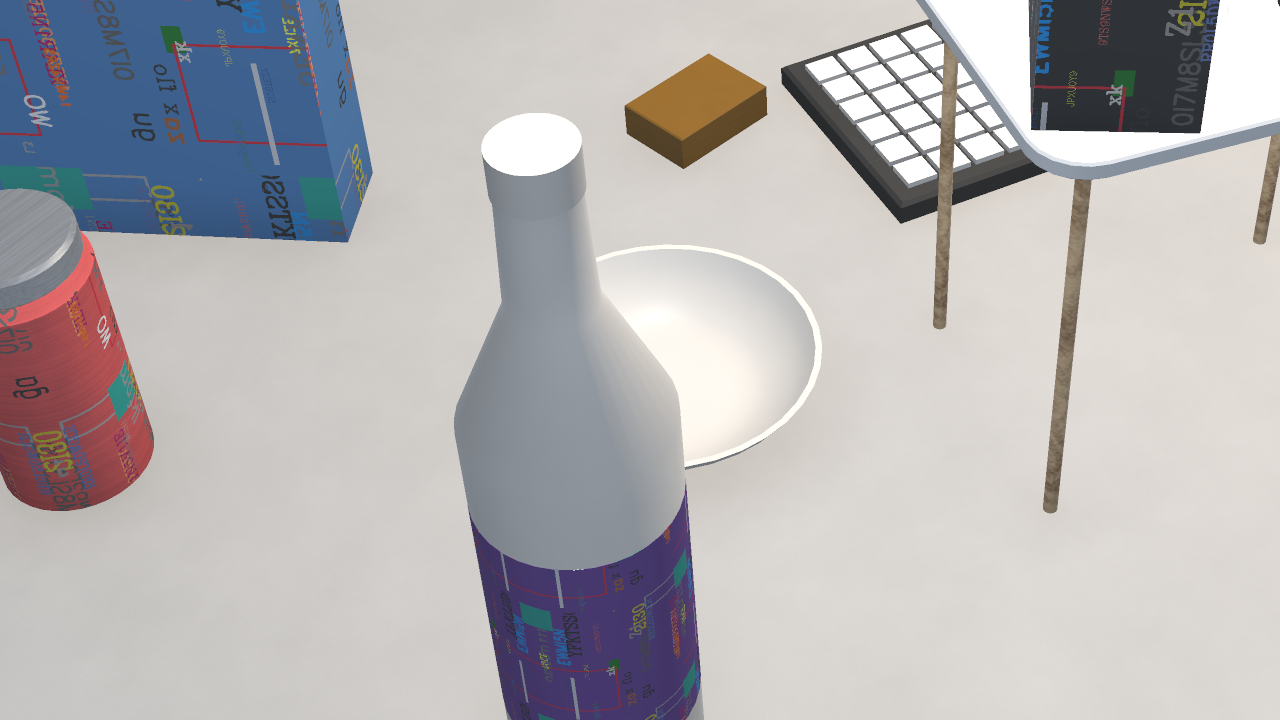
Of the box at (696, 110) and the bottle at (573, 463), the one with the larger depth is the box.
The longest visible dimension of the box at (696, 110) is 6.5 cm.
